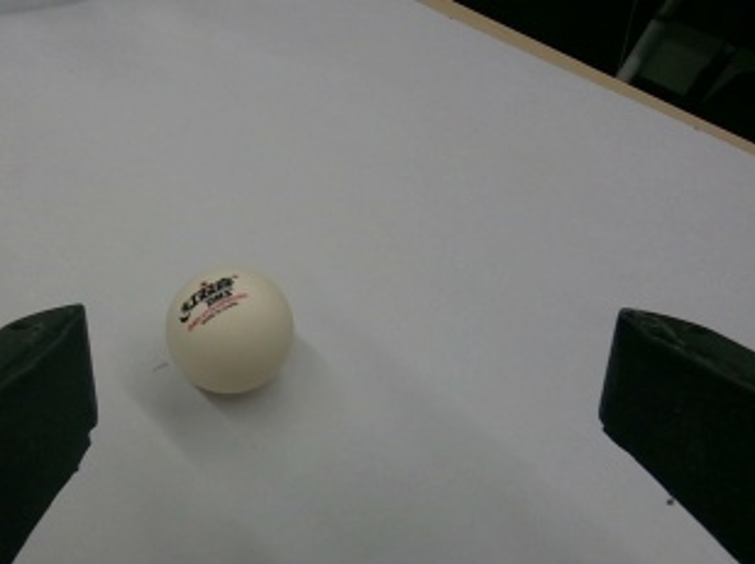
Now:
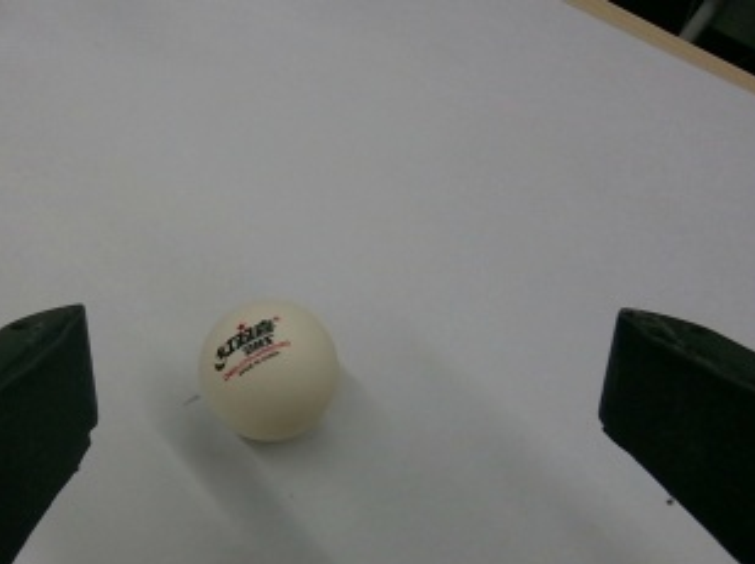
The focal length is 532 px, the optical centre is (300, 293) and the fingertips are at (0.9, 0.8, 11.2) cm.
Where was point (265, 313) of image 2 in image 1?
[225, 273]
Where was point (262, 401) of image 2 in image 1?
[223, 351]
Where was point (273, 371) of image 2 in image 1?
[233, 322]
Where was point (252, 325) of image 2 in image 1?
[214, 282]
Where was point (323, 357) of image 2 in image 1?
[278, 314]
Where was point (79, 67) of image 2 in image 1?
[54, 87]
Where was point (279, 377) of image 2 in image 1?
[238, 328]
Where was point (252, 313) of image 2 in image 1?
[214, 274]
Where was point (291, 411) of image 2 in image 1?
[249, 362]
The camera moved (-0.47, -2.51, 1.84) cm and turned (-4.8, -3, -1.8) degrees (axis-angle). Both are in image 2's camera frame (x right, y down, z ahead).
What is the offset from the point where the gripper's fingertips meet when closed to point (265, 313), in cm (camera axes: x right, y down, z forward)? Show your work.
In image 1: (225, 273)
Lens distortion: small
Without the rotation = (225, 273) rotated by (4.8, 3, 1.8) degrees = (254, 226)
Shift in y = 226 − 313 = -87 px
Pixels from centre = 226 − 293 = -67 px
Depth = (focal length × move down − pixels from centre × move ahead) ÷ shift = (532 × (-2.51) − (-67) × 1.84) ÷ (-87) = (-1335.32 − (-123.28)) ÷ (-87) = -1212.04 ÷ (-87) = 13.9 cm
Right of the camera = (x − centre x) × depth ÷ focal length = (265 − 300) × 13.9 ÷ 532 = -0.9 cm
Down from the camera = (y − centre y) × depth ÷ focal length = (313 − 293) × 13.9 ÷ 532 = 0.5 cm
Offset = (right, down, depth) − fingertips = (-0.9, 0.5, 13.9) − (0.9, 0.8, 11.2) = (-1.8, -0.3, 2.7) cm
Would the fingertips close on that exact spot? no
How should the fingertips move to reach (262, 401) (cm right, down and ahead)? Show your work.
In image 1: (223, 351)
Lens distortion: small
Without the rotation = (223, 351) rotated by (4.8, 3, 1.8) degrees = (251, 304)
Shift in y = 304 − 401 = -97 px
Pixels from centre = 304 − 293 = 11 px
Depth = (focal length × move down − pixels from centre × move ahead) ÷ shift = (532 × (-2.51) − 11 × 1.84) ÷ (-97) = (-1335.32 − 20.24) ÷ (-97) = -1355.56 ÷ (-97) = 14.0 cm
Right of the camera = (x − centre x) × depth ÷ focal length = (262 − 300) × 14.0 ÷ 532 = -1.0 cm
Down from the camera = (y − centre y) × depth ÷ focal length = (401 − 293) × 14.0 ÷ 532 = 2.8 cm
Offset = (right, down, depth) − fingertips = (-1.0, 2.8, 14.0) − (0.9, 0.8, 11.2) = (-1.9, 2.0, 2.8) cm
Would the fingertips close on that exact spot? no
